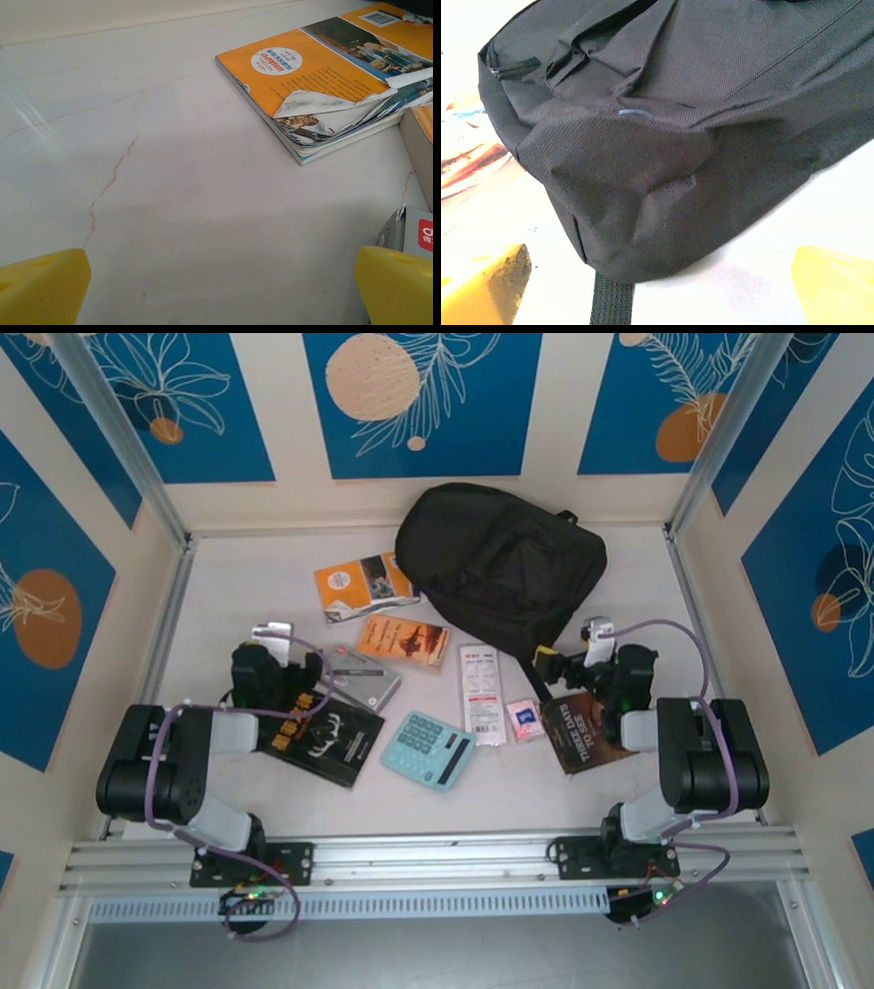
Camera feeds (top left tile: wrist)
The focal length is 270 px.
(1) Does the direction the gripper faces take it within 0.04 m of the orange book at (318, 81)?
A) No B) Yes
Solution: A
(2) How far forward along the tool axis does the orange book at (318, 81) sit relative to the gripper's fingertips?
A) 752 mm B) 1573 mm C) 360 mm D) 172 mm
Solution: D
